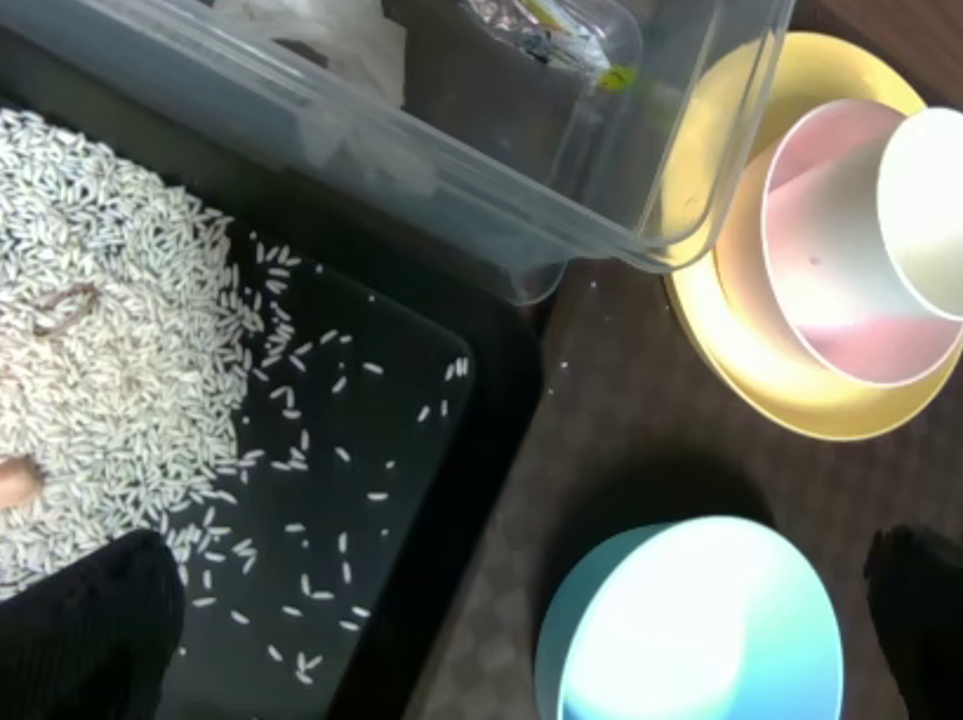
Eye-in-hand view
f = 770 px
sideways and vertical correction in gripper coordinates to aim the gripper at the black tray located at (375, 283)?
Left by 52 millimeters and down by 45 millimeters.
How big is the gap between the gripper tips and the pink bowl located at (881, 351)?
Approximately 263 millimeters.
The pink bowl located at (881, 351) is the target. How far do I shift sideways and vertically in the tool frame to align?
Right by 149 millimeters and down by 84 millimeters.
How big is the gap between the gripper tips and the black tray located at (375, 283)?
Approximately 194 millimeters.
